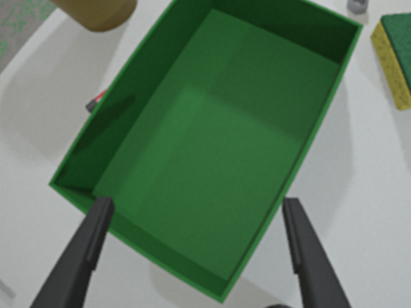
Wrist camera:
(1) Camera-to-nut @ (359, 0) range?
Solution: ~0.252 meters.
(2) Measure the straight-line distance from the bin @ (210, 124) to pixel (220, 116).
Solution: ~0.010 meters.
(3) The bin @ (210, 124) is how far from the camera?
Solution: ~0.245 meters.
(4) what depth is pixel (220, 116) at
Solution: ~0.245 meters.
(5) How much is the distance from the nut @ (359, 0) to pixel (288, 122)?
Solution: ~0.143 meters.
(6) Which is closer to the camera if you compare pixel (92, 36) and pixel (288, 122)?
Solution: Pixel (288, 122).
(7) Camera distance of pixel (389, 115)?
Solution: ~0.231 meters.
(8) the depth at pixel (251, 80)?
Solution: ~0.248 meters.
